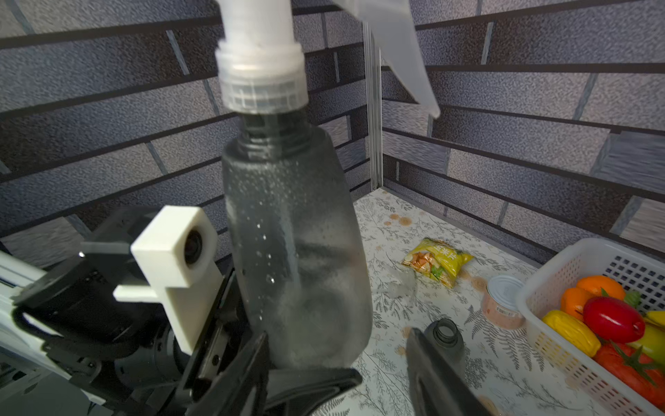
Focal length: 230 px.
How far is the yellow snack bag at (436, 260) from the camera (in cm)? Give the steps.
True size ~ 9.7 cm
Edge pixels: (428, 277), (446, 243)
Size in the image = sqrt((446 - 428)**2 + (277 - 243)**2) = 38 px
Depth = focal length * true size / size in the image = 230 * 9.7 / 38 = 58.7 cm
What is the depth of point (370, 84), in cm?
75.1
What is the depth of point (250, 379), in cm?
8.2
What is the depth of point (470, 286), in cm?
53.1
